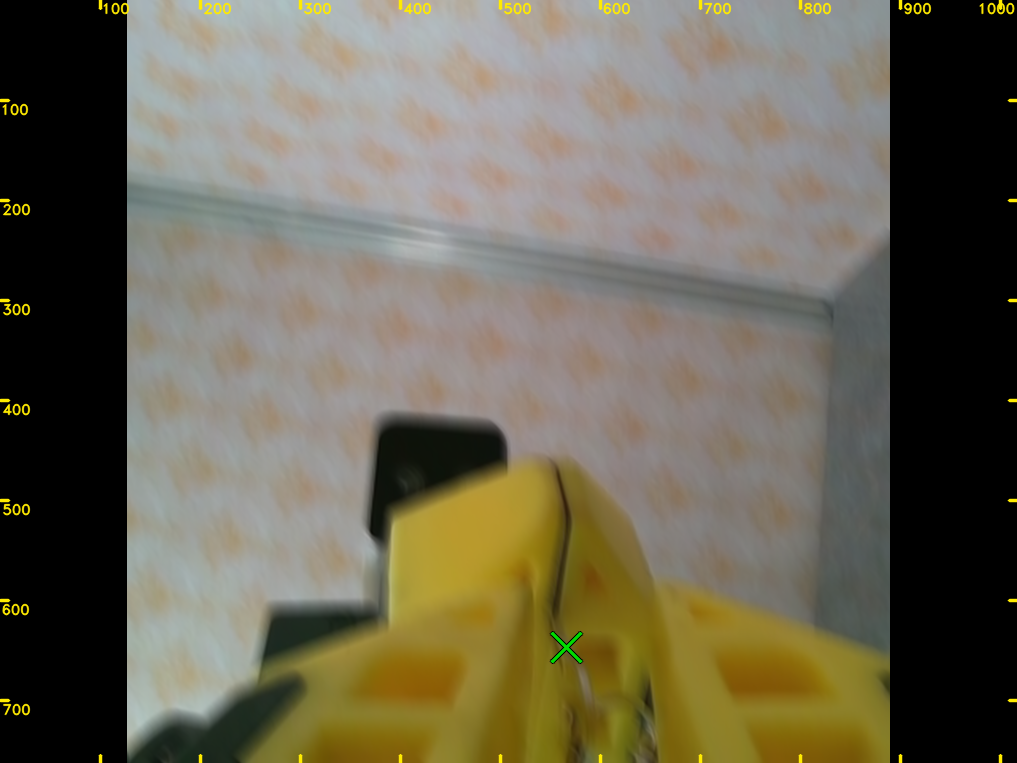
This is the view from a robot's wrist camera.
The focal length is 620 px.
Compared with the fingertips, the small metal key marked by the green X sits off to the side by 4mm left.
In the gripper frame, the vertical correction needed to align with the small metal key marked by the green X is 9mm down.
